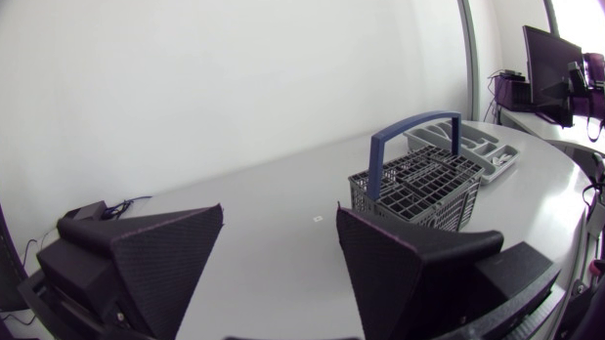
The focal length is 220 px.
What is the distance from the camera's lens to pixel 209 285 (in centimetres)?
32.7

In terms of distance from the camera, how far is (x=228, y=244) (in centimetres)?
42.7

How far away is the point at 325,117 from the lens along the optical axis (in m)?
0.82

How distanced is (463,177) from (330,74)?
0.62m

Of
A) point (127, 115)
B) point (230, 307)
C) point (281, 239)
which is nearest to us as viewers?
point (230, 307)

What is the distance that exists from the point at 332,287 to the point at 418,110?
1009 millimetres

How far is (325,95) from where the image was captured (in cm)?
79.2

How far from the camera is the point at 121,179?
61.0 cm

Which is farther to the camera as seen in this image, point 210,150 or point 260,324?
point 210,150

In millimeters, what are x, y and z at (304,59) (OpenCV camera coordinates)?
(10, -389, 711)

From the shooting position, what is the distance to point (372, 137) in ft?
0.90

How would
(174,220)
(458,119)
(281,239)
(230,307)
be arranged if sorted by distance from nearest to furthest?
1. (174,220)
2. (230,307)
3. (458,119)
4. (281,239)

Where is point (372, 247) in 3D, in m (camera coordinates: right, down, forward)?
(0.022, 0.024, 0.064)

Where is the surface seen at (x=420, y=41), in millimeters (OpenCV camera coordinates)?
(609, -631, 863)

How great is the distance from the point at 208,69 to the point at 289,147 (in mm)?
399

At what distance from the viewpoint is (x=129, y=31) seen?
1.468ft

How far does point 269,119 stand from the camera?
0.75 metres

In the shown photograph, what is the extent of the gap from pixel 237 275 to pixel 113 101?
0.68m

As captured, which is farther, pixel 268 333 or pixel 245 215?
pixel 245 215

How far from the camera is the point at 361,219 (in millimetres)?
76

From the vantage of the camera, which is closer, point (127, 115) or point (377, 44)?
point (127, 115)

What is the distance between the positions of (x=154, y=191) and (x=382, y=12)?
118.3 cm

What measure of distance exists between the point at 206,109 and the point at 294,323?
0.65m
